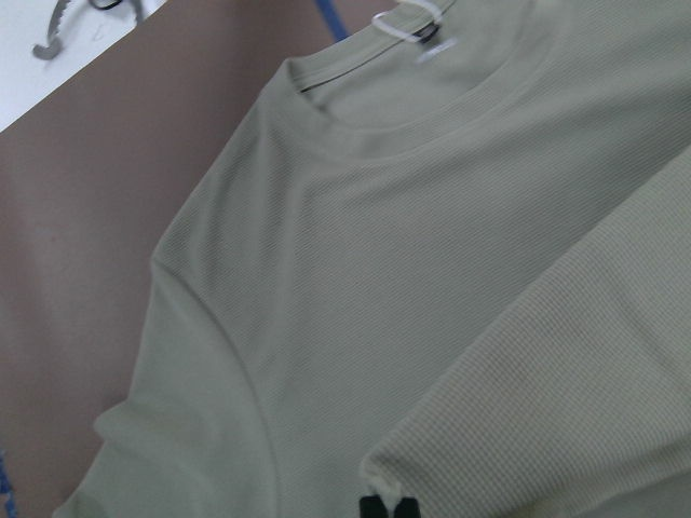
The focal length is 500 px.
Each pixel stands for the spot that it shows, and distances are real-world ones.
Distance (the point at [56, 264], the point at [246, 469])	0.223 m
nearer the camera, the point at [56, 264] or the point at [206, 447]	the point at [206, 447]
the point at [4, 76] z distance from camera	0.581 m
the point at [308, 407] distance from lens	0.314 m
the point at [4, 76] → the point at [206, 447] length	0.520 m
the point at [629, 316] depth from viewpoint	0.212 m
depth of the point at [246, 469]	0.324 m
